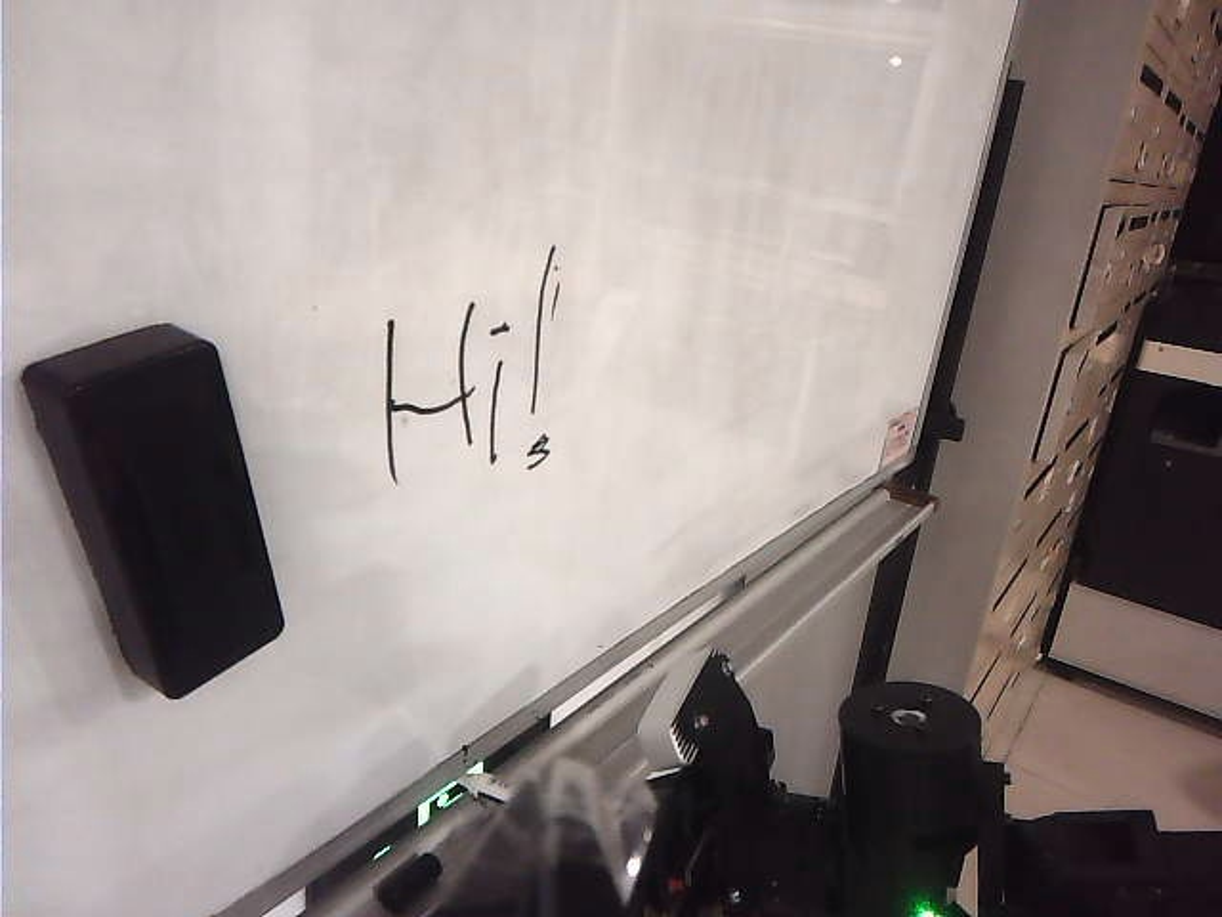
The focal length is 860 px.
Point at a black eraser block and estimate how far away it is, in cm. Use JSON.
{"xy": [155, 503], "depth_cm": 27.9}
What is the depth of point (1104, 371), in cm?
139.1
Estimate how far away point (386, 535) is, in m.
0.406
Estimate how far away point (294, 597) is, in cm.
37.3
